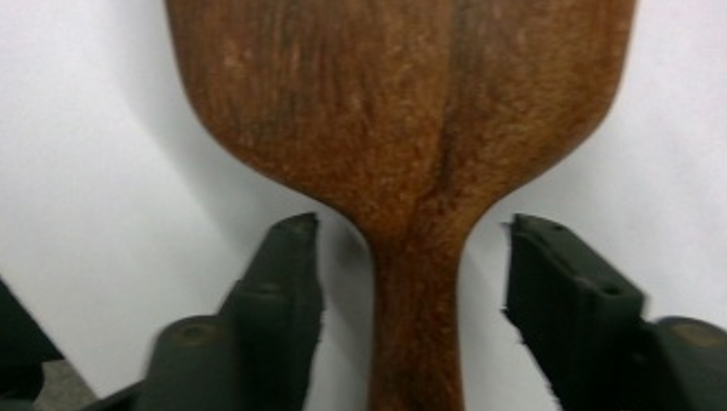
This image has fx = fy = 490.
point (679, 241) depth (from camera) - 0.13 meters
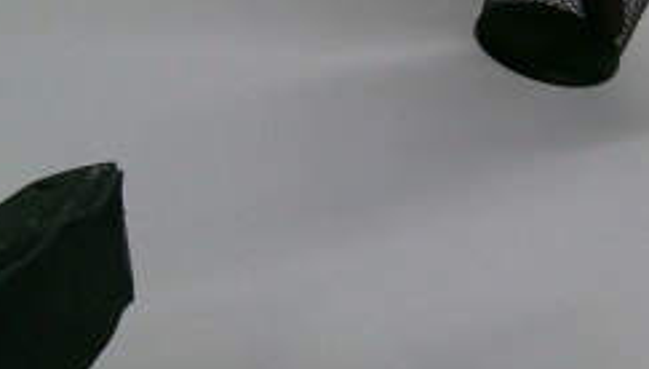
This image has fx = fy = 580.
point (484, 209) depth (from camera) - 0.22 meters
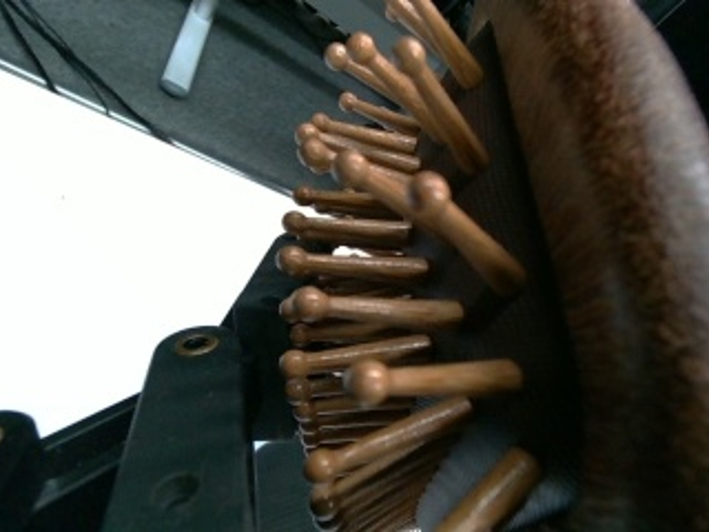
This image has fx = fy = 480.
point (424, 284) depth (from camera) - 0.08 meters
